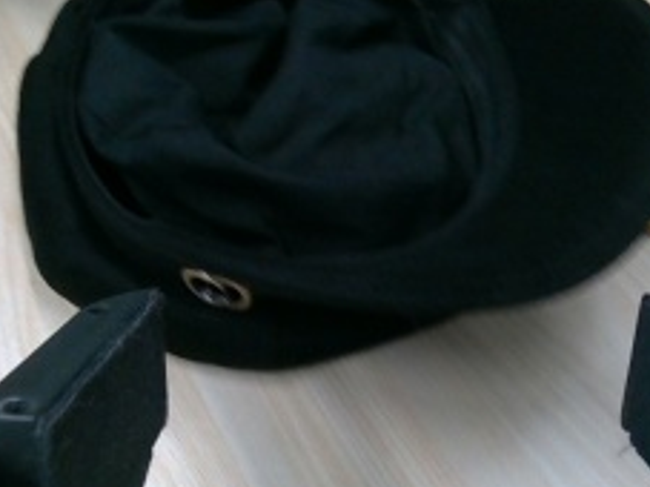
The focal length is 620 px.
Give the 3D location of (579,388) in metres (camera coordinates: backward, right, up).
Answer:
(-0.207, 0.086, -0.049)

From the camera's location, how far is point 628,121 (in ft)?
0.585

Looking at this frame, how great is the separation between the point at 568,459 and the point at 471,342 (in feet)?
0.164

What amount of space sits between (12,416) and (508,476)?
0.165 m

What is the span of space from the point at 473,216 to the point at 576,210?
3.6 cm

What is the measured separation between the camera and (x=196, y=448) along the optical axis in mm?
201

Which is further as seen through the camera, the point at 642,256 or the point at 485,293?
the point at 642,256

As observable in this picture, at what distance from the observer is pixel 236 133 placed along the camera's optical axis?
24.8 cm

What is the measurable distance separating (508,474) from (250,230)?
0.116 meters

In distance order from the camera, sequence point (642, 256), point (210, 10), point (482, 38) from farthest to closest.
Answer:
point (210, 10) > point (482, 38) > point (642, 256)

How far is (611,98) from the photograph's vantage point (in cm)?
18.8

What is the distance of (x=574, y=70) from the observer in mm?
208

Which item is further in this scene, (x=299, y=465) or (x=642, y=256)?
(x=642, y=256)

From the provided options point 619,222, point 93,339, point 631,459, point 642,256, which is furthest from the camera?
point 642,256

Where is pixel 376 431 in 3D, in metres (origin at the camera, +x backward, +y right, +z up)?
(-0.201, 0.017, -0.062)

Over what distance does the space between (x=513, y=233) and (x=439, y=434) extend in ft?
0.226

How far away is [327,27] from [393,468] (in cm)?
17.7

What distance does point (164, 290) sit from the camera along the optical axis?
0.215 metres

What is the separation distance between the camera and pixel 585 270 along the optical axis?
15.8 cm

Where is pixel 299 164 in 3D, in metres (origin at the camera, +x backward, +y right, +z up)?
(-0.241, -0.010, 0.030)

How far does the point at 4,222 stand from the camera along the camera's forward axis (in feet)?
0.875

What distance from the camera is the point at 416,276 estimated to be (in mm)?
187

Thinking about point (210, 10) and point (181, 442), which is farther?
point (210, 10)
